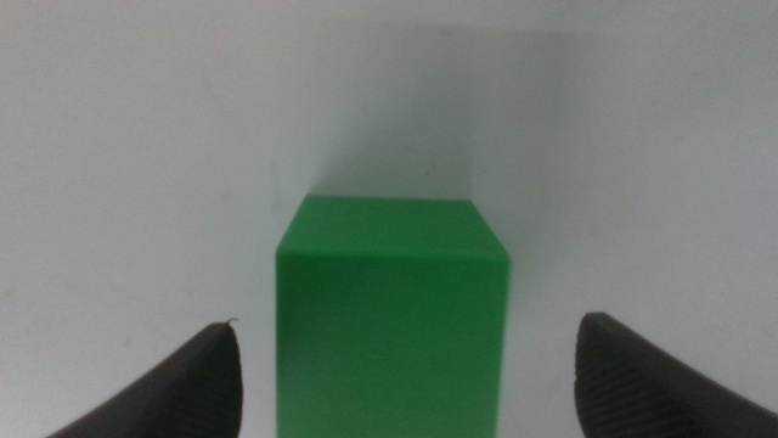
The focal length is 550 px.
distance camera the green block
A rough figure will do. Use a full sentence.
The green block lies at roughly 122mm from the camera.

